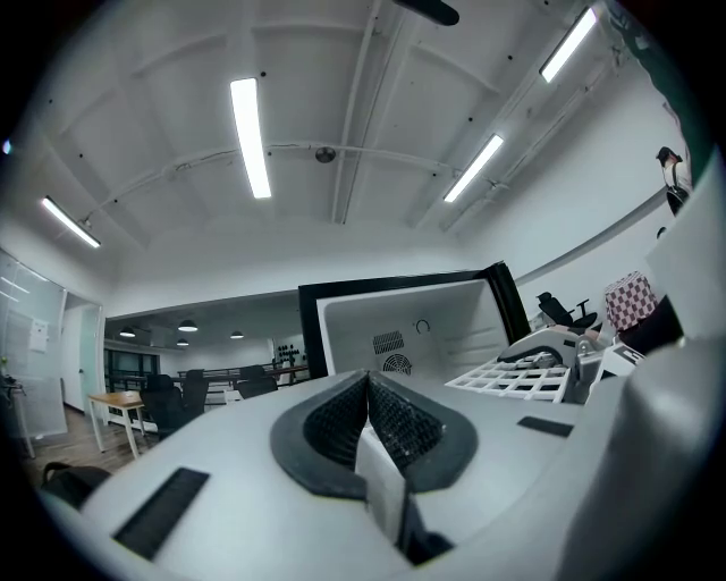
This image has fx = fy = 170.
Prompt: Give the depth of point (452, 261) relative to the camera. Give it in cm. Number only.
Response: 351.9

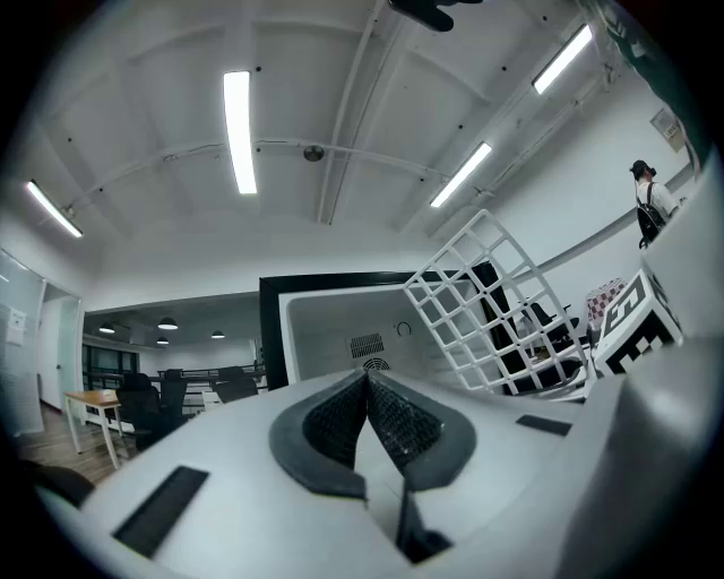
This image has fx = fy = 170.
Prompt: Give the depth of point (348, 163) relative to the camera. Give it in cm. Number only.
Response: 198.8

